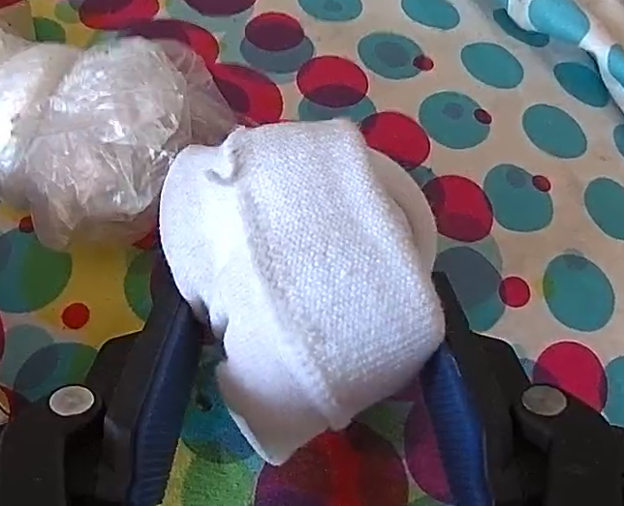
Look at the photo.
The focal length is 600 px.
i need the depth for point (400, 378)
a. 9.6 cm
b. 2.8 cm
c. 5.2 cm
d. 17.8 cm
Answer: a.
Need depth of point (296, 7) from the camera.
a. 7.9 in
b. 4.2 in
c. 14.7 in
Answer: a.
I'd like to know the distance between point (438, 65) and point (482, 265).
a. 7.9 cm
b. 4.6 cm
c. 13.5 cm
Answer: a.
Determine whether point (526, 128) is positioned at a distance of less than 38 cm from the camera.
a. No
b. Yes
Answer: b.
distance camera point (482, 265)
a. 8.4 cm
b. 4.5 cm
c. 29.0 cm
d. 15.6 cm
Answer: d.
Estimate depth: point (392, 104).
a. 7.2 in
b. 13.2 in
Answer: a.
